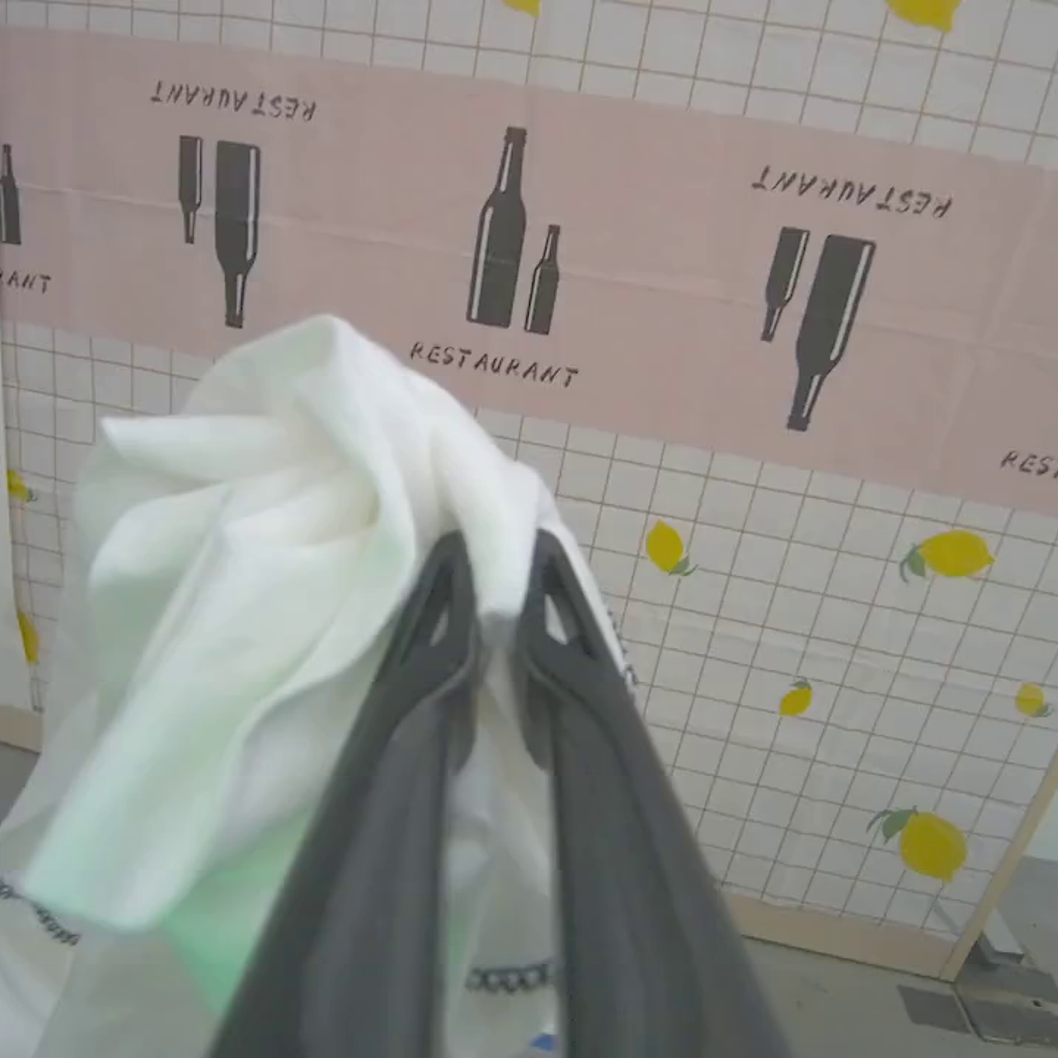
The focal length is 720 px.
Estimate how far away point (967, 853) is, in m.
0.808
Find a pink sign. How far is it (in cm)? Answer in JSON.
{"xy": [919, 318], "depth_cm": 65.4}
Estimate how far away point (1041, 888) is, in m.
1.002
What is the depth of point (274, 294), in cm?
73.9
